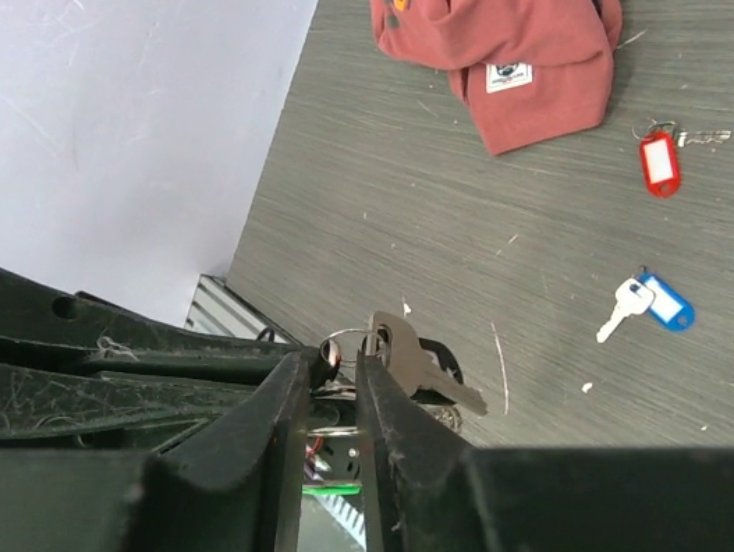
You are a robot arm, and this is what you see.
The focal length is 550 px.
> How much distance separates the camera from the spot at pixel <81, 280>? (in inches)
27.8
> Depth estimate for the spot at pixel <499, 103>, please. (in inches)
18.6
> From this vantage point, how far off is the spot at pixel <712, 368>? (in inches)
14.5
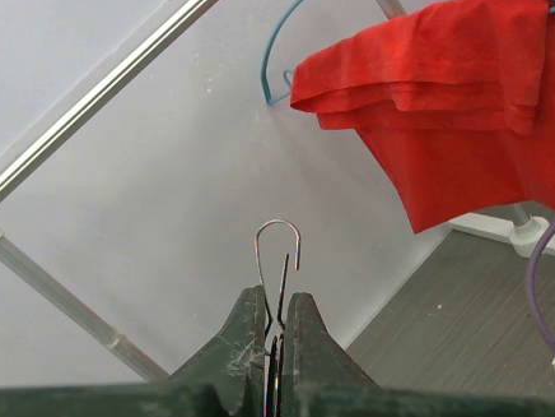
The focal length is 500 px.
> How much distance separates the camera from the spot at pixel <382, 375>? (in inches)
28.6
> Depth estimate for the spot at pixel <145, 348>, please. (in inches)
29.3
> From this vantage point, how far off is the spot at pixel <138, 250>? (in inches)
28.6
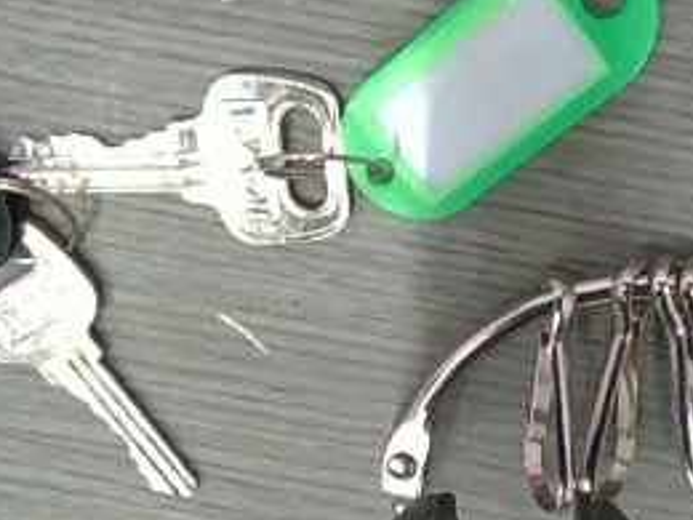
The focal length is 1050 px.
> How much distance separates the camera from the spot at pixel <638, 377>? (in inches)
6.1
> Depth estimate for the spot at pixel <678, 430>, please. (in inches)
6.1
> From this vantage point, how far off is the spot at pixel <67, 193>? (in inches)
6.6
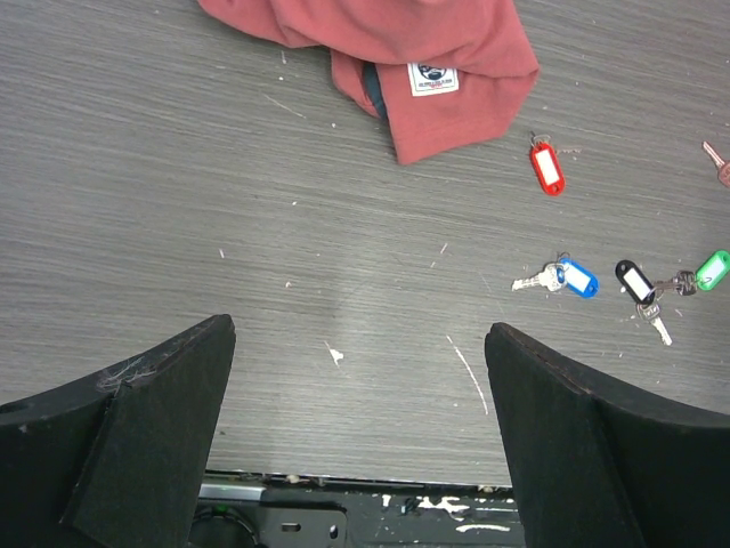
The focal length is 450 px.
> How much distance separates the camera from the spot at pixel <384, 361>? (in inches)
14.7
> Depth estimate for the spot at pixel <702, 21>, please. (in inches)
17.3
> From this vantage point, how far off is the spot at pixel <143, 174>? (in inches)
13.4
